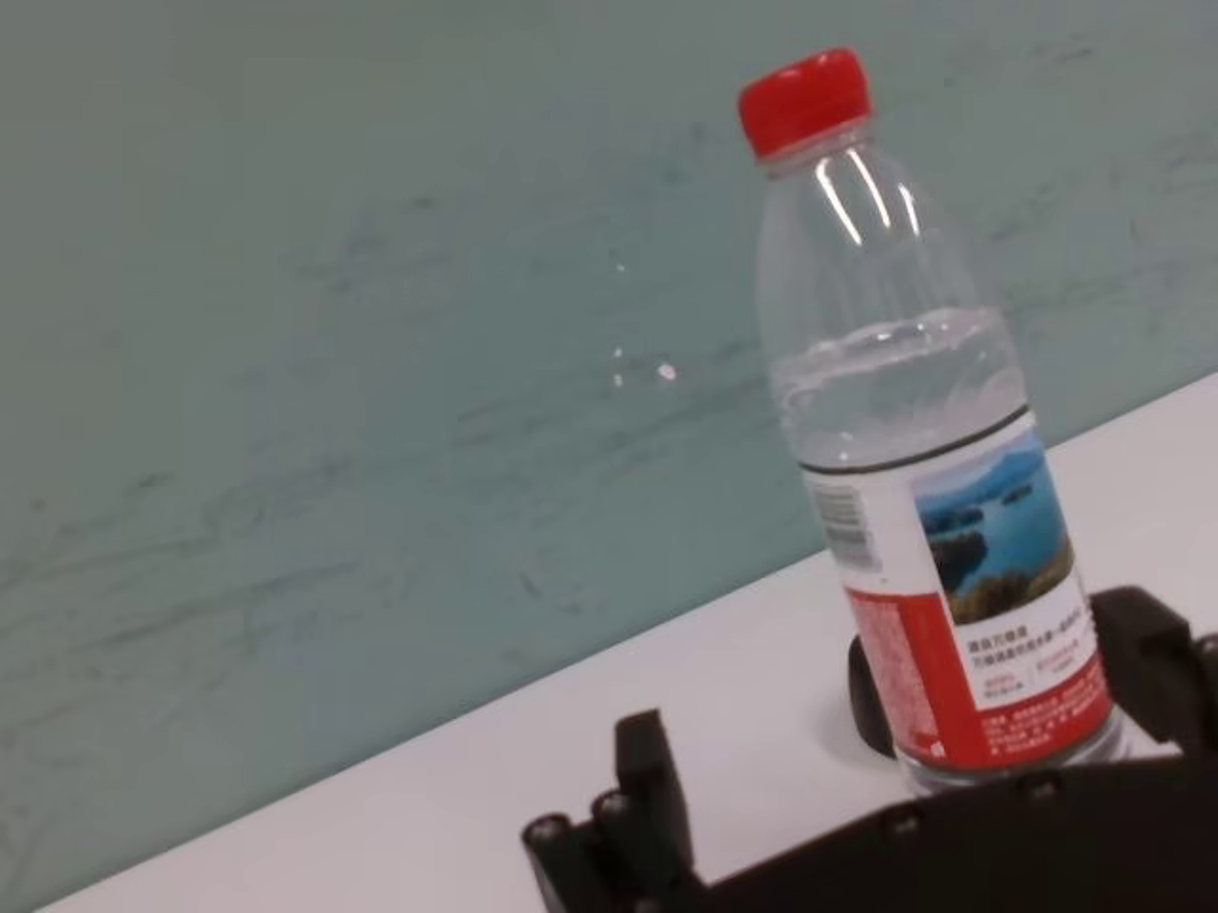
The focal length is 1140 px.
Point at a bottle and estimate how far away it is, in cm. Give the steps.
Position in the image: (895, 369)
Opposite edges: (795, 455), (1025, 388)
Size in the image = √((1025 − 795)² + (455 − 388)²) = 240 px
True size ≈ 6.1 cm
Depth = focal length × true size ÷ size in the image = 1140 × 6.1 ÷ 240 = 29.0 cm
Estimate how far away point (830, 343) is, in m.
0.294
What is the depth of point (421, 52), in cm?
53.2
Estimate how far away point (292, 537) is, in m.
0.541
